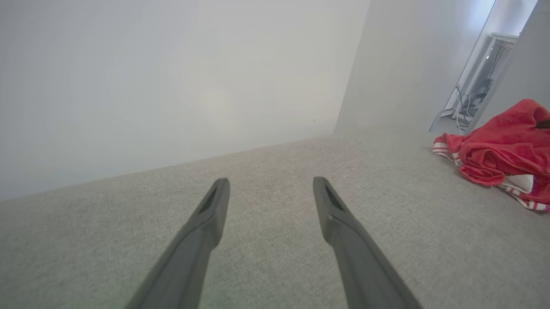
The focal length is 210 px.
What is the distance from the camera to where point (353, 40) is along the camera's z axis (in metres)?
0.559

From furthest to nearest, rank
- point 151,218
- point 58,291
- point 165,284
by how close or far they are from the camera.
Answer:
point 151,218, point 58,291, point 165,284

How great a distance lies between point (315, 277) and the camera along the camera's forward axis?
15.0 centimetres

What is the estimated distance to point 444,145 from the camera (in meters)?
0.369

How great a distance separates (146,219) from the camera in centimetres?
17.6

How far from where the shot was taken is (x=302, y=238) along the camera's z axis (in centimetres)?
17.6

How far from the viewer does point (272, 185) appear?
0.234 metres

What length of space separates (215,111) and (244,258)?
0.371 meters

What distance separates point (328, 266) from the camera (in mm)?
158

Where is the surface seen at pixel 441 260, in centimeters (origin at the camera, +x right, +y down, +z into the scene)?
(14.4, 8.3, 17.6)

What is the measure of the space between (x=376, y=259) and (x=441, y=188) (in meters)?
0.286

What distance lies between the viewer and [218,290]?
0.134 metres

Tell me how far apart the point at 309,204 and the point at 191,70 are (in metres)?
0.340

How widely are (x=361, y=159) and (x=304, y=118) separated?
1.062 feet

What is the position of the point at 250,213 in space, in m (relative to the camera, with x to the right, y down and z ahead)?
(-0.023, 0.045, 0.193)

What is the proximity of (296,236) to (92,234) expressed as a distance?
0.529 ft

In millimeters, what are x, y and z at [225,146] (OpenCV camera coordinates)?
(-121, -46, 518)

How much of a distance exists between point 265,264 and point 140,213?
119mm

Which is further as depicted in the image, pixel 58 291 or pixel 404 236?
pixel 404 236

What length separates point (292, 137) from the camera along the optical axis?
62.3 centimetres

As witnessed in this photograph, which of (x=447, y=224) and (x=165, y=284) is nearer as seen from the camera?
(x=165, y=284)

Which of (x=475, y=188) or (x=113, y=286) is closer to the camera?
(x=113, y=286)

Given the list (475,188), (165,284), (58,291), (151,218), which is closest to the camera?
(165,284)
